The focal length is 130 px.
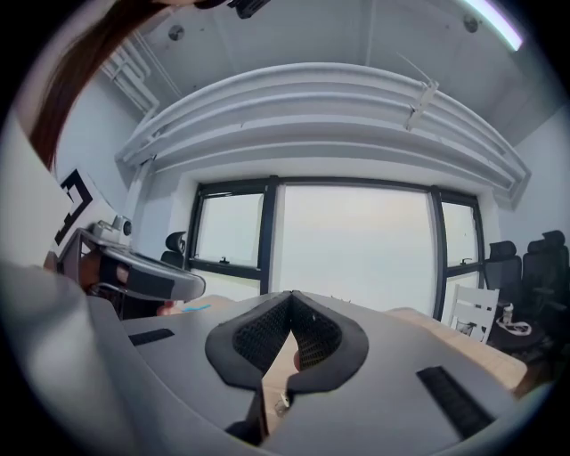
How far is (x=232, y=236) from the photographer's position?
4.099ft

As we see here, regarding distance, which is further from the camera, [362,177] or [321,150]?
[362,177]

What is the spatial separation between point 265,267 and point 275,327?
3.460 feet

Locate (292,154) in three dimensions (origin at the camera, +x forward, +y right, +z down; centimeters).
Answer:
(95.6, 2.4, -54.7)

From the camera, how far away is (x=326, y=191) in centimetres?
121.9

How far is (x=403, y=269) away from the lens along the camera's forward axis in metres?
0.971

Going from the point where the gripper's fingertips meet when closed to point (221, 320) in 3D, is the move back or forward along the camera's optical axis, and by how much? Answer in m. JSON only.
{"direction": "back", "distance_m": 0.049}

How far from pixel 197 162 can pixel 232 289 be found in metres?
1.303

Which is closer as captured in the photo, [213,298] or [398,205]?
[213,298]

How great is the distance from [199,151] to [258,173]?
28.37 inches

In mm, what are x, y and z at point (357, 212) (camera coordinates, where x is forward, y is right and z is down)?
(1138, 617, -123)

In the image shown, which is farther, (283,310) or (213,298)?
(213,298)

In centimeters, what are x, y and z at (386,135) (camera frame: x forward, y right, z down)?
(83.1, 78.8, -73.6)

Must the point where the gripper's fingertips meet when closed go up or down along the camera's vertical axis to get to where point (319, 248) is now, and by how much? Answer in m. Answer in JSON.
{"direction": "down", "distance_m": 0.139}

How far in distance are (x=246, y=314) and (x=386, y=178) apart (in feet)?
4.751

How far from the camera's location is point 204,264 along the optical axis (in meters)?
1.197

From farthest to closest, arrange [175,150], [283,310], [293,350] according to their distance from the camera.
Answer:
[175,150] > [293,350] > [283,310]

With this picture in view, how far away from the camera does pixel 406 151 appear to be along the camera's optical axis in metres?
0.830

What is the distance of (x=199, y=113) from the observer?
707 millimetres

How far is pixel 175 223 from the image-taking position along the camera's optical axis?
108.6 cm

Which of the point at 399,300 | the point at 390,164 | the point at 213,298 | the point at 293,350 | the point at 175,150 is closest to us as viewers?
the point at 293,350

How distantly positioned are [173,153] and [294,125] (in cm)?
136.7

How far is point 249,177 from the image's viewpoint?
50.31 inches

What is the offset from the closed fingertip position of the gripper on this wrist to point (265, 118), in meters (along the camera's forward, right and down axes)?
(0.671, -0.157, -0.803)

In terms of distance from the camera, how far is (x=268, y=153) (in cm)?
99.2

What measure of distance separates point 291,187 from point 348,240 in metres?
0.724

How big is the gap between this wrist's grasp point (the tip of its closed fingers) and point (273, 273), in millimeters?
1107
